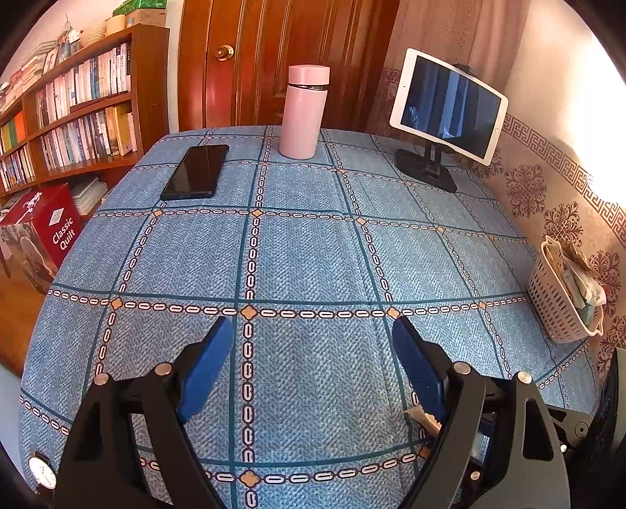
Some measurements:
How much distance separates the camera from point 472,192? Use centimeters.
about 44.8 centimeters
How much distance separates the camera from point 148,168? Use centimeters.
about 32.0 centimeters
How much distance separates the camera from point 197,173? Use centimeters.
about 30.6 centimeters
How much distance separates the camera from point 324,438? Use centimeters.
about 12.7 centimeters
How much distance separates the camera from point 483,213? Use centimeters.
about 38.8 centimeters
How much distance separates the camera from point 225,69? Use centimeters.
about 69.4 centimeters
